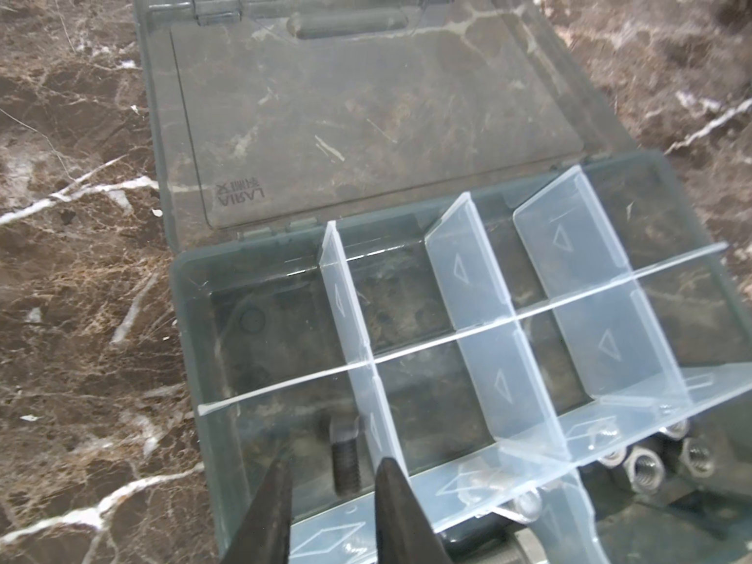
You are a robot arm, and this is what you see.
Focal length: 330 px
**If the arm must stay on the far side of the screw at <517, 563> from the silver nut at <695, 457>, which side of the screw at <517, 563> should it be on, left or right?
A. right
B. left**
B

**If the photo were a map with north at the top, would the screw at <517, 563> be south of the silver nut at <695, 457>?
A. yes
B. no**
A

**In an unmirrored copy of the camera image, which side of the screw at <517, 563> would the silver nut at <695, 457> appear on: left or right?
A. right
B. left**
A

